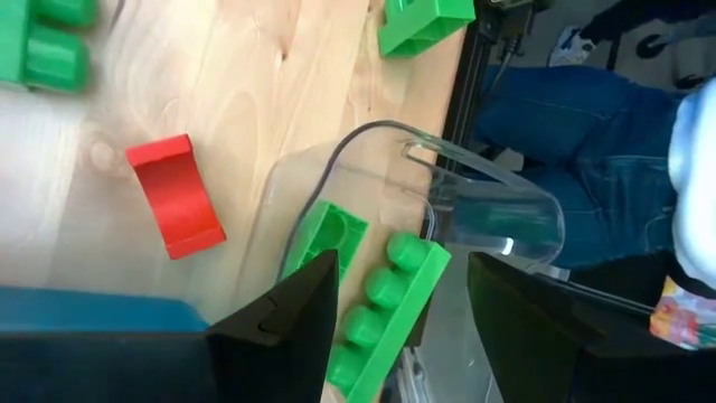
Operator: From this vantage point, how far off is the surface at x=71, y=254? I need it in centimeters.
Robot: approx. 18.8 cm
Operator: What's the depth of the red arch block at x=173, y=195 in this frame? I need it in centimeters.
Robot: approx. 18.9 cm
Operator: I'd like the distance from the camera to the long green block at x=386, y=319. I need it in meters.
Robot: approx. 0.261 m
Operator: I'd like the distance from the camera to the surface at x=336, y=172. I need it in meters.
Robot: approx. 0.258 m
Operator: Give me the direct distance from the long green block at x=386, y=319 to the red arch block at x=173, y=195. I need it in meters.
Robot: approx. 0.162 m
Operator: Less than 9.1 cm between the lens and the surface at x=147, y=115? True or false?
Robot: false
